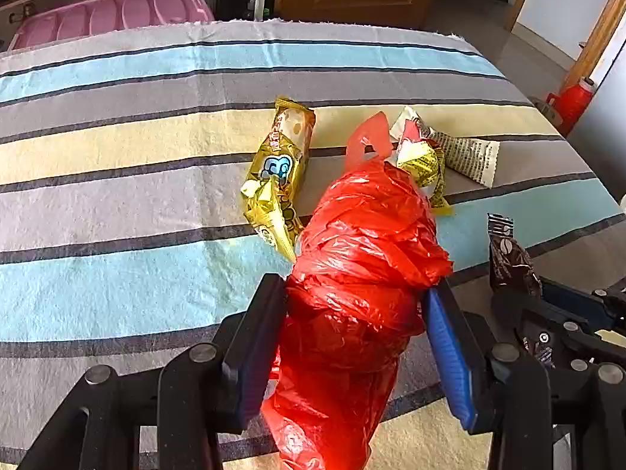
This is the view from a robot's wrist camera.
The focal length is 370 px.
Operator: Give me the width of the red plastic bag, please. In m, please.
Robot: Somewhere near 0.042 metres.
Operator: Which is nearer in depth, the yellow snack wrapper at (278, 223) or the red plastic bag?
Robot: That's the red plastic bag.
